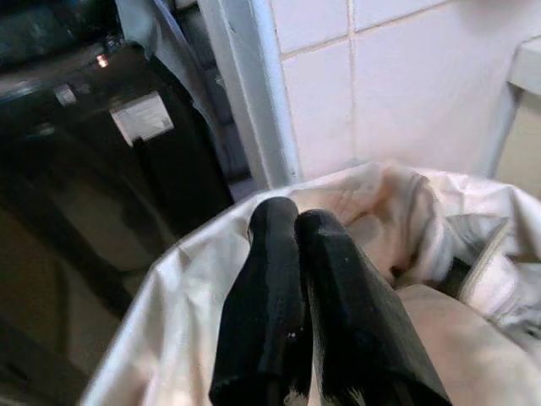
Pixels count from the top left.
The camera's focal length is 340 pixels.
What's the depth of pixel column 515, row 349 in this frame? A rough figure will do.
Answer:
19 centimetres
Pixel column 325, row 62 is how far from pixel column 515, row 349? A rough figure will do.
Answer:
22 centimetres
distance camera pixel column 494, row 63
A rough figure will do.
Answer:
30 centimetres
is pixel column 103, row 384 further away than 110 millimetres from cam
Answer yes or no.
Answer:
Yes
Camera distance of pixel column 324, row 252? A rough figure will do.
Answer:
7 centimetres
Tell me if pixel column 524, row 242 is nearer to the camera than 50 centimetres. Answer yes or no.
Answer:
Yes
